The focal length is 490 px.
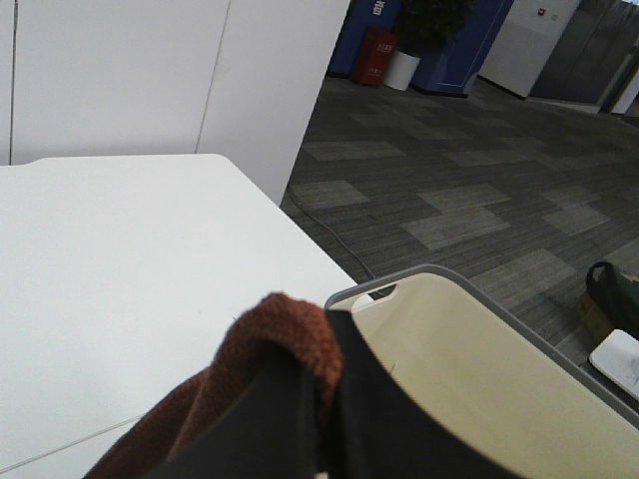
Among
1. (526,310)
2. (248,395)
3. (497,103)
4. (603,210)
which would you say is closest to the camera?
(248,395)

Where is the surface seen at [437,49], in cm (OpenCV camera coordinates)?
(143.6, -201.1, 592.6)

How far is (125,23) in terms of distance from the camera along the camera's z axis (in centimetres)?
94.6

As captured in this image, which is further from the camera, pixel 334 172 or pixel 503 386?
pixel 334 172

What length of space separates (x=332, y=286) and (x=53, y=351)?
465mm

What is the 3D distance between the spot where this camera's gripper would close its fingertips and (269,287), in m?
0.736

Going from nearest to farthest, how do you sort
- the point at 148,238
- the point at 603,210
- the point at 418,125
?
the point at 148,238 → the point at 603,210 → the point at 418,125

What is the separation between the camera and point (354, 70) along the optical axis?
5.576m

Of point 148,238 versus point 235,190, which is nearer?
point 148,238

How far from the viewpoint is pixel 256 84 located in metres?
1.262

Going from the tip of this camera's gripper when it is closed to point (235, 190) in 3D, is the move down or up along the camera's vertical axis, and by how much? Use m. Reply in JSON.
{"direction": "up", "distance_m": 0.093}

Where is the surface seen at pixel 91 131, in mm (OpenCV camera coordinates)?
(-466, -178, 1024)

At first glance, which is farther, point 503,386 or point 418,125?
point 418,125

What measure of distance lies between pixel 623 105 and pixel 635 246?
5299 mm

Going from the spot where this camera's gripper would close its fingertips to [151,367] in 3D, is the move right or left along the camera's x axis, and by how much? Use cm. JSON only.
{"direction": "left", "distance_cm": 21.3}

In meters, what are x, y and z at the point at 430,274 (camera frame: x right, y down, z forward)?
(0.155, 0.079, 0.676)

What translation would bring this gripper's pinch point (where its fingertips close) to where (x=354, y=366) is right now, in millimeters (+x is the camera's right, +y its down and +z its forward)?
(7, -5, -31)

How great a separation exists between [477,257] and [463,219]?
1.524 feet

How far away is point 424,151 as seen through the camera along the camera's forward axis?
4294mm

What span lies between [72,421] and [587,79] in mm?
8678

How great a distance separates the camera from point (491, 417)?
63.7cm

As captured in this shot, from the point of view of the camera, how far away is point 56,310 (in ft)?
2.170

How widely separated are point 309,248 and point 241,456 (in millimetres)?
932

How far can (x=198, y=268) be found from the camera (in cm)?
82.7

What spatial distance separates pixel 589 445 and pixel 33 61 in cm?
101.4

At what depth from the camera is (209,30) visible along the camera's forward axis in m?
1.078

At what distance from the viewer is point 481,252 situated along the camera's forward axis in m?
3.008
